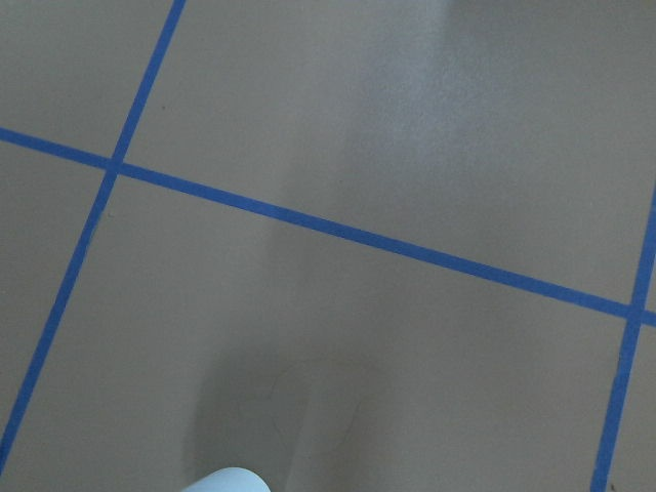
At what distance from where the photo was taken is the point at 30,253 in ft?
1.198

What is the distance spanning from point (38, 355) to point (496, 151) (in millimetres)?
377

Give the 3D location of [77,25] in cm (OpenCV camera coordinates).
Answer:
(-20.9, -18.2, 39.2)

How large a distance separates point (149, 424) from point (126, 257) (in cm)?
12.4

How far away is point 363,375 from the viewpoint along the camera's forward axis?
33.9 cm

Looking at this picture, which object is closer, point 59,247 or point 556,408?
point 556,408

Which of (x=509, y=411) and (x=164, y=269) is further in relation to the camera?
(x=164, y=269)

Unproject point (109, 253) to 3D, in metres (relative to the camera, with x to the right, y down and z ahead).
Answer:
(-0.168, 0.007, 0.362)

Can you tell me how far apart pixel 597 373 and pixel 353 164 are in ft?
0.754

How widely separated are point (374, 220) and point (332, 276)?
52mm

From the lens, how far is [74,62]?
387mm

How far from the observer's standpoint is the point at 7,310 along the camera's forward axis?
360 millimetres

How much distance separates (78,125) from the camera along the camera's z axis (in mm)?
378

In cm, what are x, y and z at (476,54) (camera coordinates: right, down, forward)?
(11.6, -14.8, 37.0)

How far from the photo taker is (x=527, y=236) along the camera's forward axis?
1.140 feet

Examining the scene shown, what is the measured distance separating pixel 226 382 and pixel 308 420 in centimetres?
6.5

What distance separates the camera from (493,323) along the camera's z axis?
34.0 cm

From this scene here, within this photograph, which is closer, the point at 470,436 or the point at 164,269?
the point at 470,436

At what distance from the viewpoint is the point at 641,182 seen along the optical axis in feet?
1.143

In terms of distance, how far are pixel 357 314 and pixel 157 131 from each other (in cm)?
21.2

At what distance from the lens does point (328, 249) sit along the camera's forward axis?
35.4 centimetres
